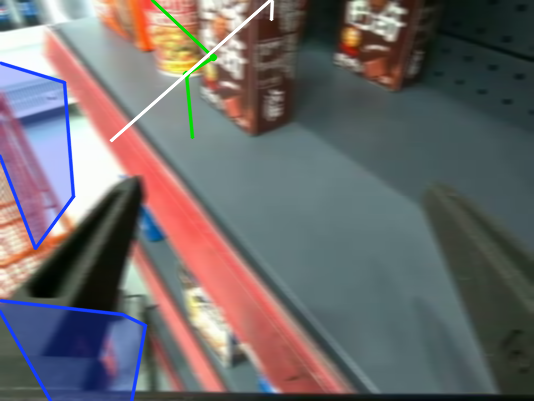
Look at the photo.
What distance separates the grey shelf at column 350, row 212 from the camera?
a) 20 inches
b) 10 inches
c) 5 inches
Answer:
b
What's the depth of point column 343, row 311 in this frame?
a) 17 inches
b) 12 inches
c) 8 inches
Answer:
c
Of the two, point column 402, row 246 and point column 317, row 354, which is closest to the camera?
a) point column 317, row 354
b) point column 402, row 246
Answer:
a
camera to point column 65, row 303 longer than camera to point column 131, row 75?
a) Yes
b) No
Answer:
b
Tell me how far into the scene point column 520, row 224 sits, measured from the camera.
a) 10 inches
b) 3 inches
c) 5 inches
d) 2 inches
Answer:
a
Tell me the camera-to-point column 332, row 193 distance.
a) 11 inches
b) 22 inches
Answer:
a
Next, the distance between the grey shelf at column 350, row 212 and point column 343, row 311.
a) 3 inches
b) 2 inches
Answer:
a
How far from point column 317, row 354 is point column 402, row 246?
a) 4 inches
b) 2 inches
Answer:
a
